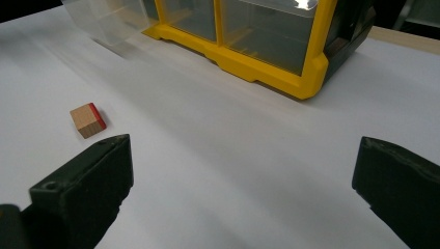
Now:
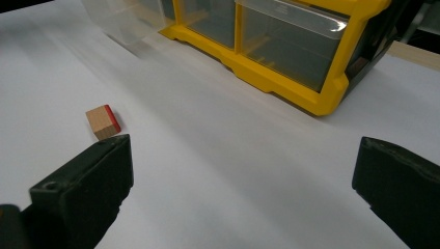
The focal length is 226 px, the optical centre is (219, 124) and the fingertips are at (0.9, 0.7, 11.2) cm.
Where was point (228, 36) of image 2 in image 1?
[211, 31]
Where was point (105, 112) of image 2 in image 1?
[89, 109]
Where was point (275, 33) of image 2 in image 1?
[257, 25]
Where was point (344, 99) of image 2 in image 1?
[326, 80]
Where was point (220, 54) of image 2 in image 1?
[204, 48]
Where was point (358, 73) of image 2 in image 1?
[338, 52]
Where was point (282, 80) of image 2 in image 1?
[265, 67]
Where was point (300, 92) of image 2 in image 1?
[283, 78]
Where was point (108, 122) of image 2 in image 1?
[92, 120]
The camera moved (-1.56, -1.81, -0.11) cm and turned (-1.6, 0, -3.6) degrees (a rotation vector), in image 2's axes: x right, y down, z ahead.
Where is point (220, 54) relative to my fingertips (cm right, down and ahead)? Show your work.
In image 1: (204, 48)
Lens distortion: small
Without the rotation = (204, 48) rotated by (1.6, 0, 3.6) degrees = (209, 40)
Parallax in y = 40 - 54 = -14 px
Pixels from centre = 40 - 124 = -84 px
Depth = (focal length * move down - pixels from centre * move ahead) / parallax = (226 * (-1.81) - (-84) * (-0.11)) / (-14) = (-409.06 - 9.24) / (-14) = -418.3 / (-14) = 29.9 cm
Right of the camera = (x - centre x) * depth / focal length = (220 - 219) * 29.9 / 226 = 0.1 cm
Down from the camera = (y - centre y) * depth / focal length = (54 - 124) * 29.9 / 226 = -9.3 cm
From the fingertips = (right, down, depth) - fingertips = (0.1, -9.3, 29.9) - (0.9, 0.7, 11.2) = (-0.8, -10.0, 18.7) cm
Between the fingers? no
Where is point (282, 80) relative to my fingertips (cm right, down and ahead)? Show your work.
In image 1: (265, 67)
Lens distortion: small
Without the rotation = (265, 67) rotated by (1.6, 0, 3.6) degrees = (269, 63)
Parallax in y = 63 - 80 = -17 px
Pixels from centre = 63 - 124 = -61 px
Depth = (focal length * move down - pixels from centre * move ahead) / parallax = (226 * (-1.81) - (-61) * (-0.11)) / (-17) = (-409.06 - 6.71) / (-17) = -415.77 / (-17) = 24.5 cm
Right of the camera = (x - centre x) * depth / focal length = (282 - 219) * 24.5 / 226 = 6.8 cm
Down from the camera = (y - centre y) * depth / focal length = (80 - 124) * 24.5 / 226 = -4.8 cm
From the fingertips = (right, down, depth) - fingertips = (6.8, -4.8, 24.5) - (0.9, 0.7, 11.2) = (5.9, -5.5, 13.3) cm
Between the fingers? no
